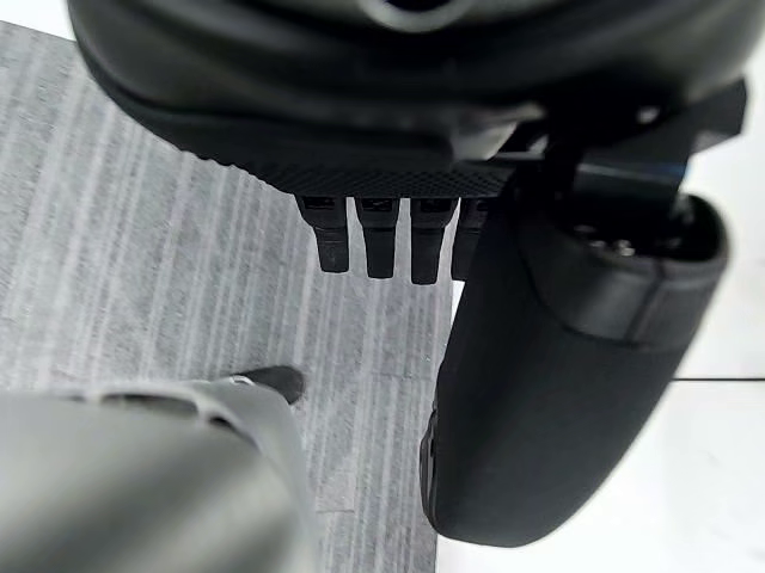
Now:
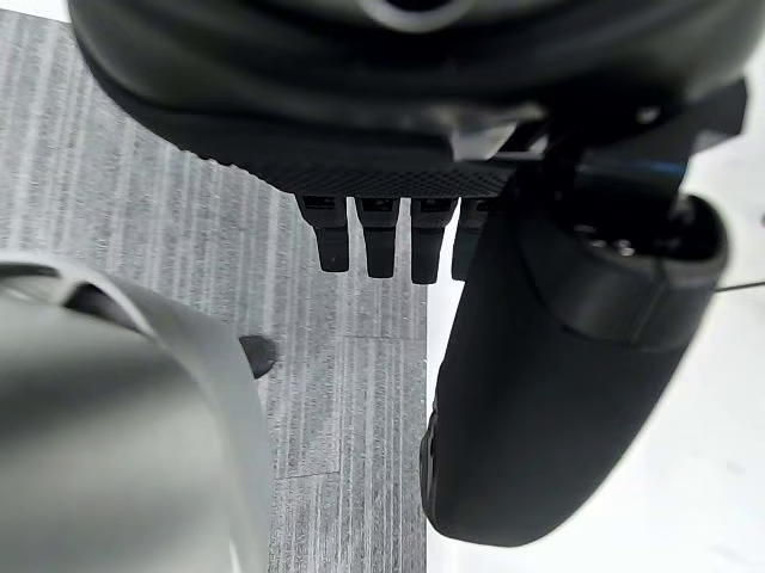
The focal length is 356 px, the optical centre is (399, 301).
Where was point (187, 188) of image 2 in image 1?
[235, 221]
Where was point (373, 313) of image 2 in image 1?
[397, 352]
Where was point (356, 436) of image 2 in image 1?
[373, 475]
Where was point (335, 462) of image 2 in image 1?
[351, 500]
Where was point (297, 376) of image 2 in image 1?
[321, 409]
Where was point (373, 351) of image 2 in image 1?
[395, 390]
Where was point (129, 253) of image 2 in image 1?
[177, 279]
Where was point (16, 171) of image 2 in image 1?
[78, 194]
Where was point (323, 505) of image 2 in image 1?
[336, 544]
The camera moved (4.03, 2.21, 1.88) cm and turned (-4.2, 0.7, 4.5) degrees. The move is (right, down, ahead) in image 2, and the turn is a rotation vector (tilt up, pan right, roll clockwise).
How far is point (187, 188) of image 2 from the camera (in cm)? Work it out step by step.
Same point in image 1: (235, 221)
Lens distortion: small
With the camera's turn undone = (235, 221) rotated by (4.2, -0.7, -4.5) degrees = (220, 206)
Parallax in x = 220 − 187 = 33 px
Pixels from centre = 220 − 399 = -179 px
Depth = (focal length × move right − pixels from centre × move ahead) / parallax = (356 × 4.03 − (-179) × 1.88) / 33 = (1434.68 − (-336.52)) / 33 = 1771.2 / 33 = 53.7 cm
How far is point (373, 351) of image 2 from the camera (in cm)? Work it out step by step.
Same point in image 1: (395, 390)
Lens distortion: small
With the camera's turn undone = (395, 390) rotated by (4.2, -0.7, -4.5) degrees = (397, 363)
Parallax in x = 397 − 373 = 24 px
Pixels from centre = 397 − 399 = -2 px
Depth = (focal length × move right − pixels from centre × move ahead) / parallax = (356 × 4.03 − (-2) × 1.88) / 24 = (1434.68 − (-3.76)) / 24 = 1438.44 / 24 = 59.9 cm
